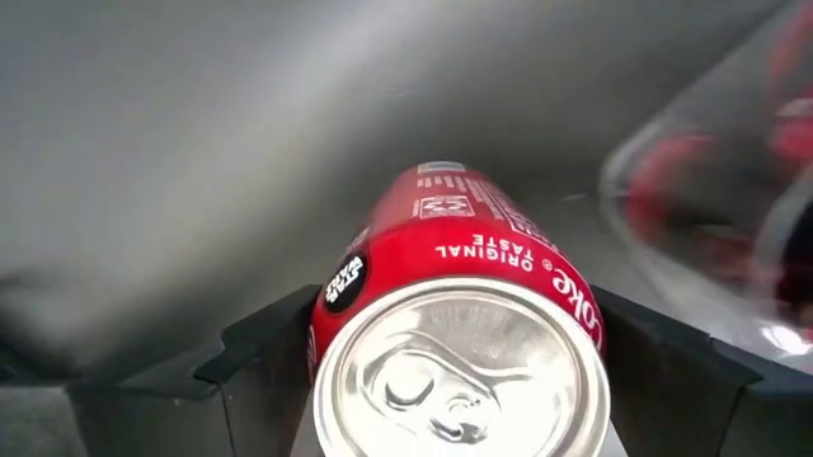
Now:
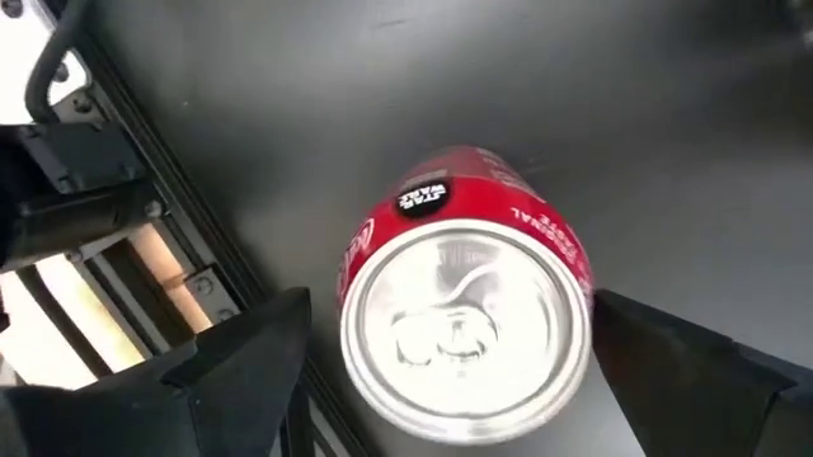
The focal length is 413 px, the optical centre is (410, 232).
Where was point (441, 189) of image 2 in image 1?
moved
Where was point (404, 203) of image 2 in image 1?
moved
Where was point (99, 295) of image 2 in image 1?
out of view
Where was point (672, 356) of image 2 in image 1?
on the gripper
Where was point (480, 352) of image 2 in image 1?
moved
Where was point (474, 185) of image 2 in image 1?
moved
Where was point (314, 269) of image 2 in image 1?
out of view
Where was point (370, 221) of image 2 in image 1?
moved
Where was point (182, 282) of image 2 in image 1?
out of view
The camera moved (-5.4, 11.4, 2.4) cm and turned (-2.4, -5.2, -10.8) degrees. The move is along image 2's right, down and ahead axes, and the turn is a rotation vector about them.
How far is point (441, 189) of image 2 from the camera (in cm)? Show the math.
Match in image 1: it moved, so can't triangulate
Estimated depth ≈ 9.4 cm
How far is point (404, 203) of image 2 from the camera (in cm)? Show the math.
Match in image 1: it moved, so can't triangulate
Estimated depth ≈ 9.4 cm
